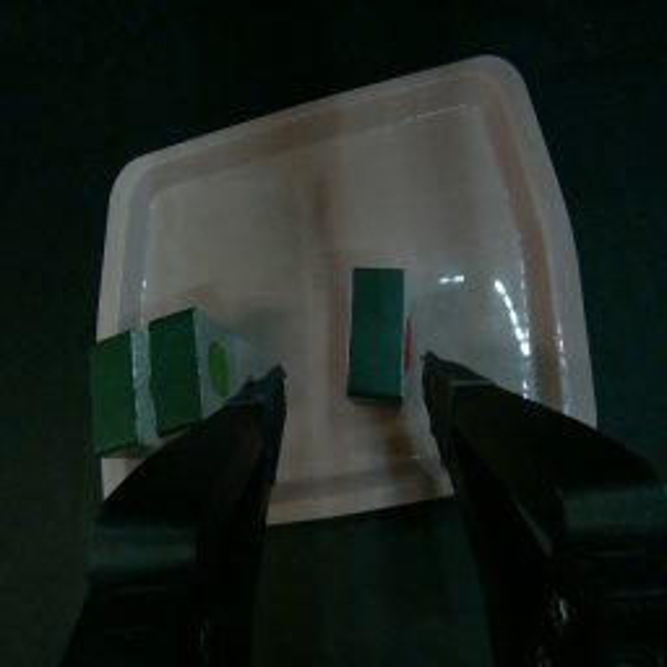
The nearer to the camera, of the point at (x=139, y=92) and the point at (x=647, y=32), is the point at (x=647, y=32).
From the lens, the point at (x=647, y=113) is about 0.21 m away.
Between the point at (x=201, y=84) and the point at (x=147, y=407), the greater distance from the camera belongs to the point at (x=201, y=84).
